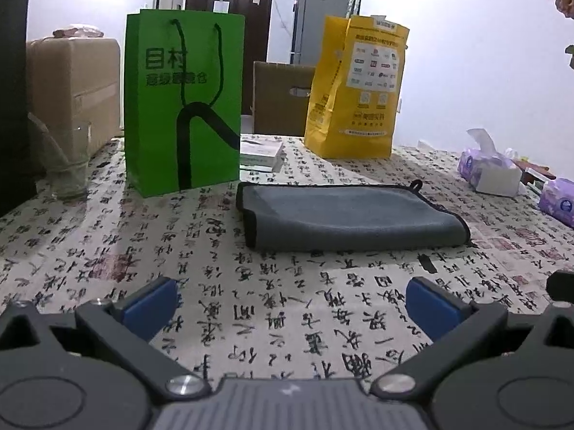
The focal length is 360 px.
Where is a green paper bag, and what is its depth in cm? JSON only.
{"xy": [183, 78], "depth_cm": 48.0}
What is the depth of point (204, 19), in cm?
47.3
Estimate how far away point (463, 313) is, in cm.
9.6
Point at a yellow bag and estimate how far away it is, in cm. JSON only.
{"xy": [357, 80], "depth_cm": 69.9}
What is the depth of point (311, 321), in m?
0.300
